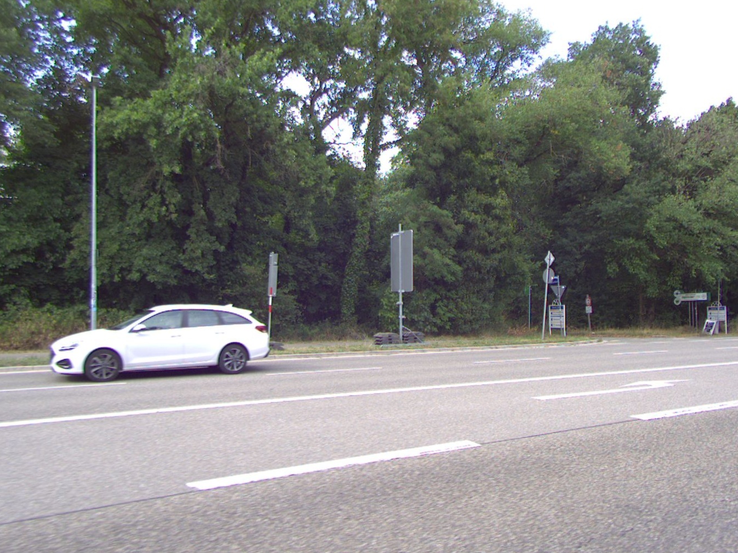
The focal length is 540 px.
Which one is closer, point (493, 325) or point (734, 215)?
point (493, 325)

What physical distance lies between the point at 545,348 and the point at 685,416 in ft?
36.1

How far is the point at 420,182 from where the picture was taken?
88.2 feet

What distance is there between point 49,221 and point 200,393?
14.1 m

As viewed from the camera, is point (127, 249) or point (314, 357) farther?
point (127, 249)

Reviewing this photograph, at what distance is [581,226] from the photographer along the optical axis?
4452 centimetres

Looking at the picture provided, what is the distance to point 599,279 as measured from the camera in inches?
1556

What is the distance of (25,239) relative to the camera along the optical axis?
18653 millimetres

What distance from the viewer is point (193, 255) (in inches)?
824

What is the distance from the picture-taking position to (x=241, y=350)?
1194cm

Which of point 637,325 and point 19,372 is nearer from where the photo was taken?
point 19,372

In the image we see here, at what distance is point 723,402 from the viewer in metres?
8.54

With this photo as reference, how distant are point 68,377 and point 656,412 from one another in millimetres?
10396

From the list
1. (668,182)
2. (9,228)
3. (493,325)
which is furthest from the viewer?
(668,182)

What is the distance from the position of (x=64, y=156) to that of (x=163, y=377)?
1308 cm

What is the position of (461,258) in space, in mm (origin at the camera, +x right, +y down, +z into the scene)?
(4380, -810, 26074)

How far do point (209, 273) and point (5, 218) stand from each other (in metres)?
7.88

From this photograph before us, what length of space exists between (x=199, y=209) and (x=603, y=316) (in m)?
31.5

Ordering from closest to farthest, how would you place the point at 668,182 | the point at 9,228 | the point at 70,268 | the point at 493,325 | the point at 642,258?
the point at 9,228 < the point at 70,268 < the point at 493,325 < the point at 642,258 < the point at 668,182

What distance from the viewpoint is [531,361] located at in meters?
14.4

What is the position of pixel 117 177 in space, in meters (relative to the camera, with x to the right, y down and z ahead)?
(-9.19, -3.47, 19.51)

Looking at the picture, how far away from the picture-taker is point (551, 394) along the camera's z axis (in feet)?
29.6

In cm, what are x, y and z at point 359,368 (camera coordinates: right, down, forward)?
(-23, 204, 1245)
